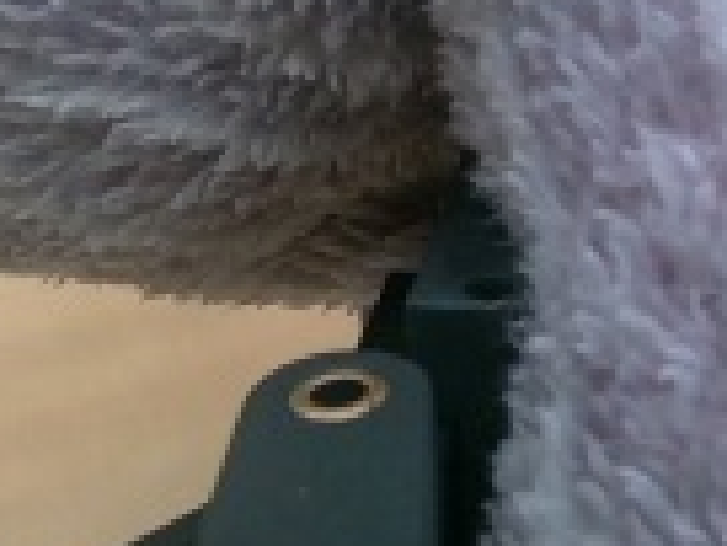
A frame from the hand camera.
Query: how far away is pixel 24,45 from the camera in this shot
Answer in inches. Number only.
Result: 3.9
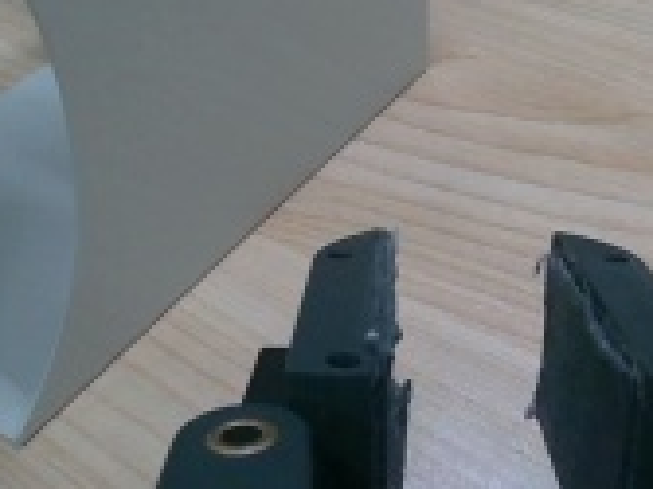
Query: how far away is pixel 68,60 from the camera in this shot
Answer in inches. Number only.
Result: 5.1
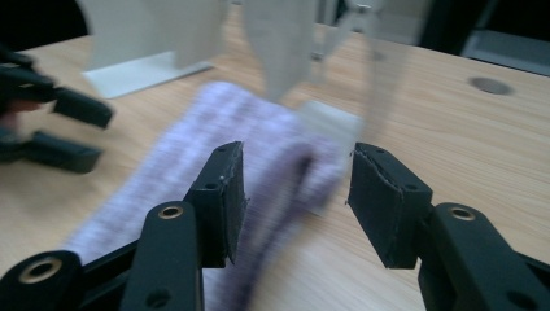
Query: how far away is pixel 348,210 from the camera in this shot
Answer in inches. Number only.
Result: 7.8
